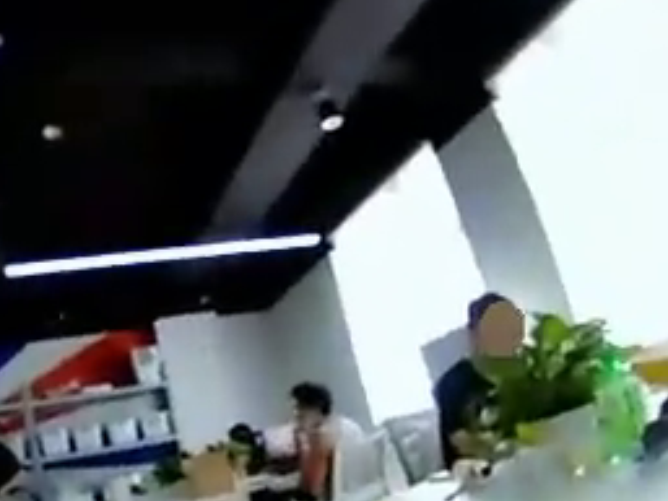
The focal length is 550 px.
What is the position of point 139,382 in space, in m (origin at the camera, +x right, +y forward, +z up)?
(-1.992, 5.210, -1.354)

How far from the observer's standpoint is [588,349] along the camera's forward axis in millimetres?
1087

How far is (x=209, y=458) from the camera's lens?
10.006 ft

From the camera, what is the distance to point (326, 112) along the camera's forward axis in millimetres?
3124

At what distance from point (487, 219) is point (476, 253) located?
0.25 m

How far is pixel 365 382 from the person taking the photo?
188.99 inches

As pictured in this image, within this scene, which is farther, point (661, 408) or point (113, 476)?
point (113, 476)

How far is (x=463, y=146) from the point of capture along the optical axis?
3580 mm

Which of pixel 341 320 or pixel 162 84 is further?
pixel 341 320

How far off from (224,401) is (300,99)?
3.50 meters

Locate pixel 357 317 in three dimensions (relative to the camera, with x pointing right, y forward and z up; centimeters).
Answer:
(21.3, 487.0, -60.5)

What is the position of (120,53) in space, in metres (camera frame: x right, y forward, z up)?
(-1.124, 2.638, 1.084)

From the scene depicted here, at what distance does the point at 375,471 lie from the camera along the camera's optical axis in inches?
121.05

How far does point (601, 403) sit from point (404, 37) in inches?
96.41

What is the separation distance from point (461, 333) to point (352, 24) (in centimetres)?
189.8

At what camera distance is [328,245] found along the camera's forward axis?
17.093 ft

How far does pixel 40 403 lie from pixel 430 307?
3.79 meters

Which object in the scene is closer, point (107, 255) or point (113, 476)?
point (107, 255)

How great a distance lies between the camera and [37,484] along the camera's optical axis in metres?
4.17

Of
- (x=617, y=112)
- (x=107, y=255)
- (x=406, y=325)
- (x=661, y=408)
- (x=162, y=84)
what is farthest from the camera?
(x=406, y=325)

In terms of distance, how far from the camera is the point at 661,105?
230.7 centimetres

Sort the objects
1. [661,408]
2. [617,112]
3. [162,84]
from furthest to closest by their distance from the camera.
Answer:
1. [162,84]
2. [617,112]
3. [661,408]

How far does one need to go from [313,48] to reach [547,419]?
7.504 feet
